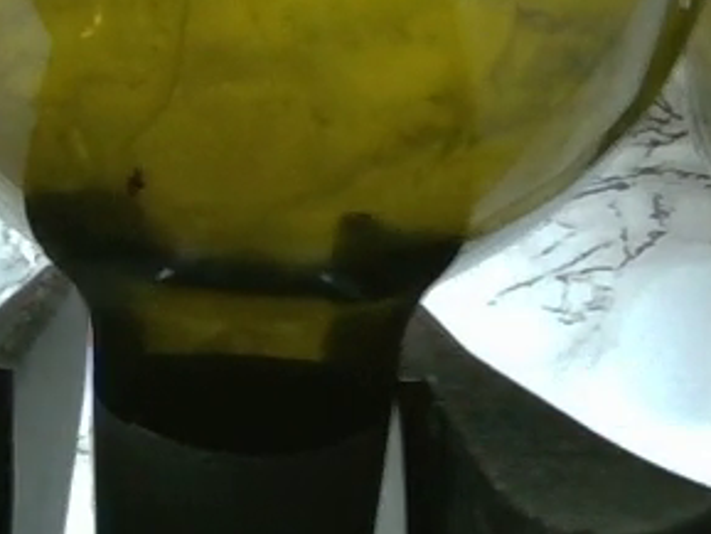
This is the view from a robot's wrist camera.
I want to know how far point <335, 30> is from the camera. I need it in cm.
7.4 centimeters
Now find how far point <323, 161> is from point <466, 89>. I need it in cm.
1.2 centimeters
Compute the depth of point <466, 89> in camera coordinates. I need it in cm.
7.9 centimeters
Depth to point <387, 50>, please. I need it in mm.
75 millimeters
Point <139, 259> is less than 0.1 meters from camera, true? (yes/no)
yes
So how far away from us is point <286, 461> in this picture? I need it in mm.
98 millimeters
